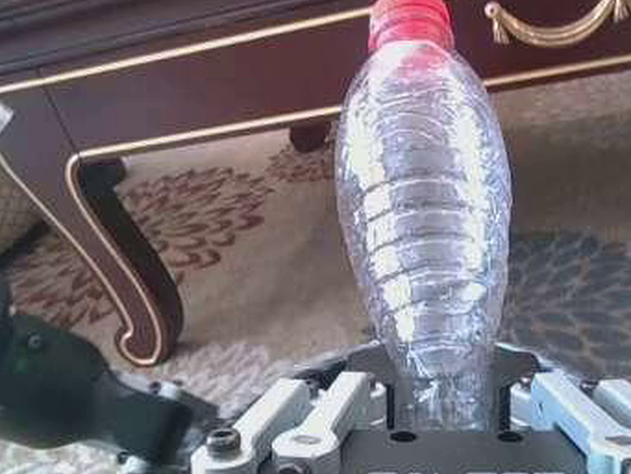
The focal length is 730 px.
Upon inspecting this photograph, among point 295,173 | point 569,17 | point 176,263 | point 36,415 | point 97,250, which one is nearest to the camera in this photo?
point 36,415

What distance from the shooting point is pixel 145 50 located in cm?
76.5

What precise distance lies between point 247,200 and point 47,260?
15.85 inches

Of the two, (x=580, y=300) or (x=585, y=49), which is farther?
(x=580, y=300)

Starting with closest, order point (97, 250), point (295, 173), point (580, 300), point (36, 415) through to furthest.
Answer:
point (36, 415) < point (580, 300) < point (97, 250) < point (295, 173)

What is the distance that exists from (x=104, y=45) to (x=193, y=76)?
0.323ft

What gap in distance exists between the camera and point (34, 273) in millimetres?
1436

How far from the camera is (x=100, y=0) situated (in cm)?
73.3

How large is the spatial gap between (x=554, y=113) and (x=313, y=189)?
1.614ft

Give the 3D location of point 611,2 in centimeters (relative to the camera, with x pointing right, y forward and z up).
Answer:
(26.0, 60.1, 20.7)

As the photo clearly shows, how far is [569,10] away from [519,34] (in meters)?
0.049

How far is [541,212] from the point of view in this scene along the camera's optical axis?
1.057 metres

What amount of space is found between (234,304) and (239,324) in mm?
60

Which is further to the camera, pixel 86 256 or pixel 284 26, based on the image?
pixel 86 256

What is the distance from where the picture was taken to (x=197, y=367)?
3.245 ft

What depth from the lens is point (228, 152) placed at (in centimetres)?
172.2

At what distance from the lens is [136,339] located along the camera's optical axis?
101.4 cm

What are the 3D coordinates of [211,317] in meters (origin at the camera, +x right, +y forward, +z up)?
(-0.147, 1.088, -0.116)

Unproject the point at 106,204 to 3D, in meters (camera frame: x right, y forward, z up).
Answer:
(-0.256, 0.935, 0.042)

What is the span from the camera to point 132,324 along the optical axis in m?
1.000

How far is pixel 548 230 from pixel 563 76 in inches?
15.63

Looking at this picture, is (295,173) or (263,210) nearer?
(263,210)

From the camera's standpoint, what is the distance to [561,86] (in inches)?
58.07
